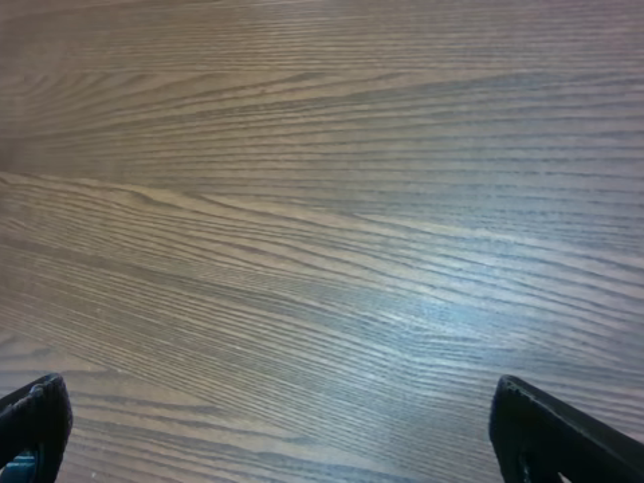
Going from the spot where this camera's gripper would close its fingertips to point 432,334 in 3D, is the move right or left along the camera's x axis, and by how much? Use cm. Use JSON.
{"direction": "right", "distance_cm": 8.2}

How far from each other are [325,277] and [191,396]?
0.140 meters

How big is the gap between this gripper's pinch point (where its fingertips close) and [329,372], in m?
0.221

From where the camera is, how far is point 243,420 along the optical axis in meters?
0.314

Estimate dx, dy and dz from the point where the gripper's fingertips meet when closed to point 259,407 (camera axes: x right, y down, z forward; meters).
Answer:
(-0.036, 0.086, 0.219)

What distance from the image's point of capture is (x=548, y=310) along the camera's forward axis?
284mm

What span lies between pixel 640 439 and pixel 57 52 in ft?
2.053

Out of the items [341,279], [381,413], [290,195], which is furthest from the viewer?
[290,195]

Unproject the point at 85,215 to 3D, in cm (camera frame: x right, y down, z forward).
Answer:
(-23.1, -2.6, 40.2)

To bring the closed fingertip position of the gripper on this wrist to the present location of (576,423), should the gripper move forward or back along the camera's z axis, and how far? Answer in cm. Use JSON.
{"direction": "back", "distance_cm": 2.0}

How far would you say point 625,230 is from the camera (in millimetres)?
285

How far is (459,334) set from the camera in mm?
293

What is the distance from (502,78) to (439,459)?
0.266 m

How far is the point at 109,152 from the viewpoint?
41.5 centimetres

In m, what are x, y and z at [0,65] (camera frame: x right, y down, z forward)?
(-0.403, -0.222, 0.502)

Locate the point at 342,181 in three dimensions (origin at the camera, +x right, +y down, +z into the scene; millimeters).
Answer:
(15, -46, 341)

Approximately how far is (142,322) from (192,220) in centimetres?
9.7

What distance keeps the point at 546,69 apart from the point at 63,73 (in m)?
0.479

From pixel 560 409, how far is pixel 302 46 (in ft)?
1.215

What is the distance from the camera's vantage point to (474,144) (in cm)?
32.2

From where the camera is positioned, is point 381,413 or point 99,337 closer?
point 381,413

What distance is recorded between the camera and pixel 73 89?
1.488ft

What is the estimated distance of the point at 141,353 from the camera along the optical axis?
34.9 cm

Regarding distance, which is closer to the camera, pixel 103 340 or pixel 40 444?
pixel 40 444

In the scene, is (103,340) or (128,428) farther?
(103,340)

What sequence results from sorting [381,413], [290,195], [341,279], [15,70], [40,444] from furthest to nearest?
[15,70], [290,195], [341,279], [381,413], [40,444]

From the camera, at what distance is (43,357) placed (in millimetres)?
374
